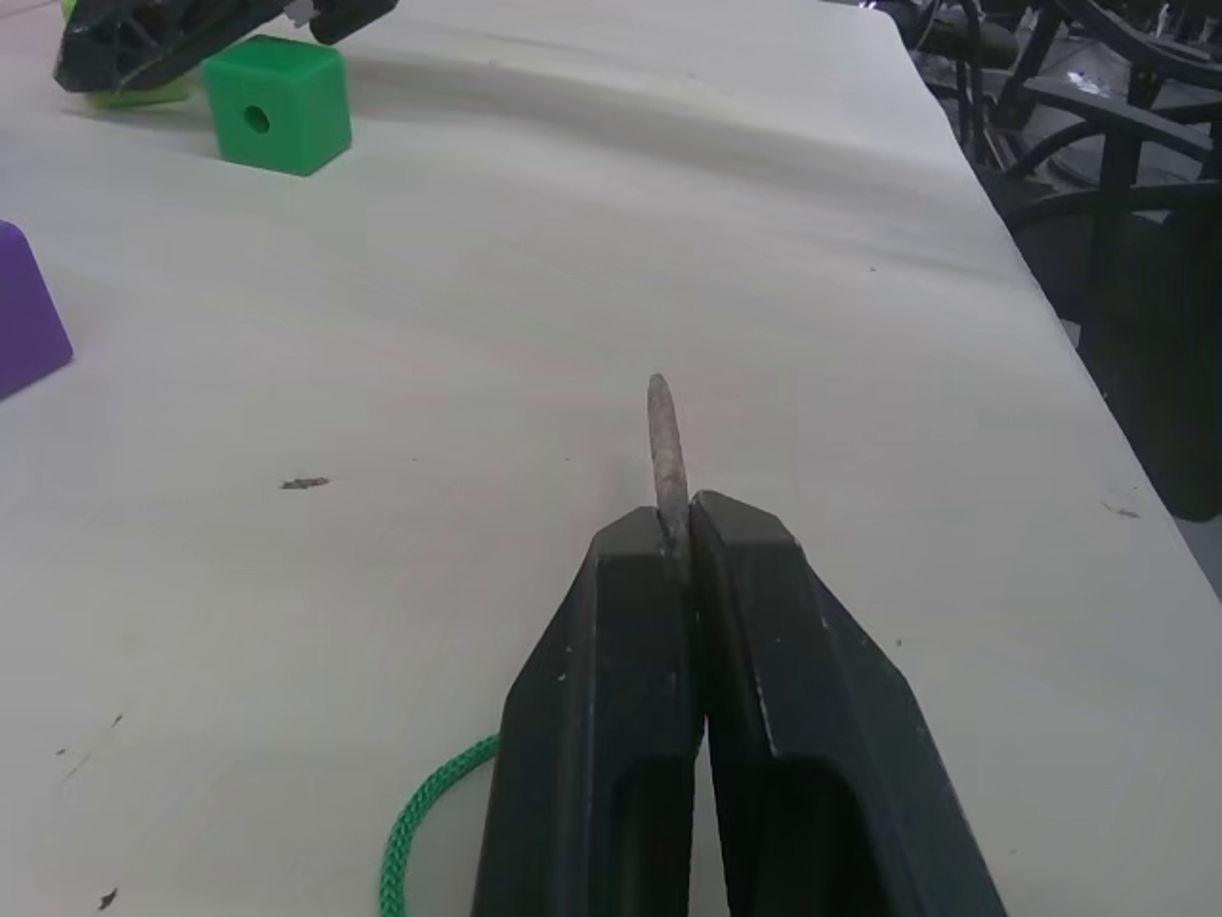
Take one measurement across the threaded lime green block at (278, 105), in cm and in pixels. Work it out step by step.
Physical size: about 3.7 cm
Opposite edges: (212, 114), (346, 97)
Apparent size = sqrt((346 - 212)^2 + (114 - 97)^2) = 135 px
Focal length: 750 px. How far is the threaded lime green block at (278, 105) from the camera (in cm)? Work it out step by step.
Distance from the camera = focal length * physical size / apparent size = 750 * 3.7 / 135 = 20.6 cm
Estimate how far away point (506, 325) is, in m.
0.171
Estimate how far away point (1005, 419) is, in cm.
16.9
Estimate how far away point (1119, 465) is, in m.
0.161
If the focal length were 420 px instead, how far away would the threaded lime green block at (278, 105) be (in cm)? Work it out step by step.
Distance from the camera = focal length * physical size / apparent size = 420 * 3.7 / 135 = 11.5 cm
